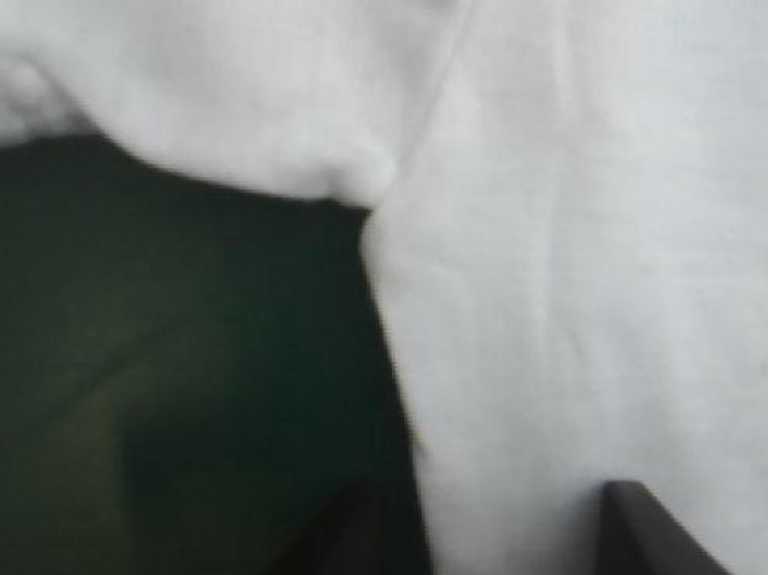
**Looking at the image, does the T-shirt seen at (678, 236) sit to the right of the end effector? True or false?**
true

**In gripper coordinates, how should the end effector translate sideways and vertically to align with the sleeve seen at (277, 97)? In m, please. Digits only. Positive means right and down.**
-0.030, -0.065

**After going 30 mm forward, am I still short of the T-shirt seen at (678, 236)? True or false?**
false

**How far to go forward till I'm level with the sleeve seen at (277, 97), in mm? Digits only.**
8

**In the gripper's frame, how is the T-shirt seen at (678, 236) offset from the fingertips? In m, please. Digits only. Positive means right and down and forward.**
0.027, -0.045, 0.012

